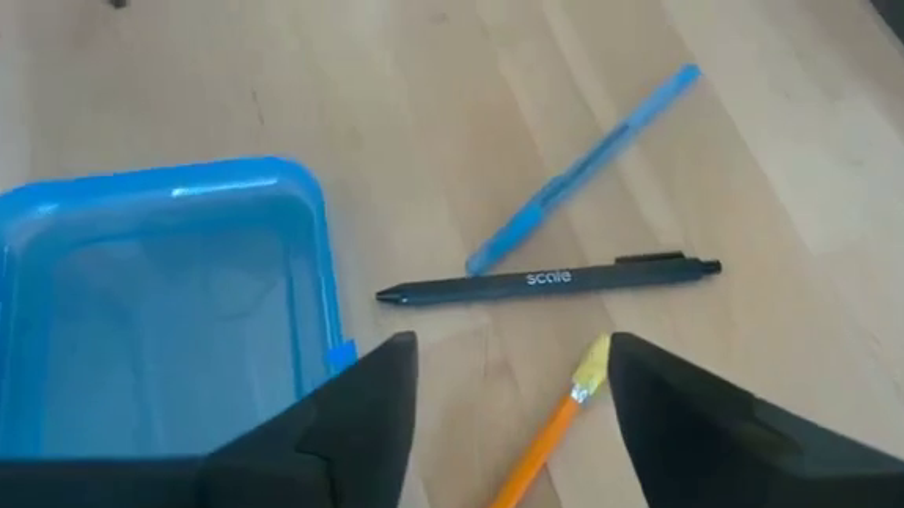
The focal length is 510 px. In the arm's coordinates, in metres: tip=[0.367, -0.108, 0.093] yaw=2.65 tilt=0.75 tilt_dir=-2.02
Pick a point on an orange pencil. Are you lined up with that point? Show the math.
Orange pencil: pixel (527, 456)
Where the gripper would land, going straight down: (504, 428)
Error right in the picture ~ 0.009 m
Error up in the picture ~ -0.011 m
Picture right, in the arm's axes = (cos(yaw), sin(yaw)) = (cos(2.65), sin(2.65)) = (-0.882, 0.472)
Picture up, in the arm's axes = (-sin(yaw), cos(yaw)) = (-0.472, -0.882)
Move = error right * picture right + error up * picture up = 0.009 * (-0.882, 0.472) + (-0.011) * (-0.472, -0.882) = (-0.003, 0.014) m
Goal = tip + move = (0.367, -0.108) + (-0.003, 0.014) = (0.364, -0.094) m
Length of the move = sqrt((-0.003)**2 + 0.014**2) = 0.014 m
Lined up (within 0.02 m)? 0.014 < 0.02, so yes
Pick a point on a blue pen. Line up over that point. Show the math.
Blue pen: pixel (593, 159)
Where the gripper would land, going straight down: (504, 428)
Error right in the picture ~ 0.047 m
Error up in the picture ~ 0.124 m
Picture right, in the arm's axes = (cos(yaw), sin(yaw)) = (cos(2.65), sin(2.65)) = (-0.882, 0.472)
Picture up, in the arm's axes = (-sin(yaw), cos(yaw)) = (-0.472, -0.882)
Move = error right * picture right + error up * picture up = 0.047 * (-0.882, 0.472) + 0.124 * (-0.472, -0.882) = (-0.100, -0.087) m
Goal = tip + move = (0.367, -0.108) + (-0.100, -0.087) = (0.267, -0.195) m
Length of the move = sqrt((-0.100)**2 + (-0.087)**2) = 0.133 m
Lined up to begin with (within 0.02 m)? 0.133 >= 0.02, so no
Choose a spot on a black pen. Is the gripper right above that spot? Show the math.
Black pen: pixel (551, 280)
Where the gripper would land, going straight down: (504, 428)
Error right in the picture ~ 0.022 m
Error up in the picture ~ 0.059 m
Picture right, in the arm's axes = (cos(yaw), sin(yaw)) = (cos(2.65), sin(2.65)) = (-0.882, 0.472)
Picture up, in the arm's axes = (-sin(yaw), cos(yaw)) = (-0.472, -0.882)
Move = error right * picture right + error up * picture up = 0.022 * (-0.882, 0.472) + 0.059 * (-0.472, -0.882) = (-0.047, -0.042) m
Goal = tip + move = (0.367, -0.108) + (-0.047, -0.042) = (0.320, -0.150) m
Length of the move = sqrt((-0.047)**2 + (-0.042)**2) = 0.063 m
Lined up (within 0.02 m)? 0.063 >= 0.02, so no
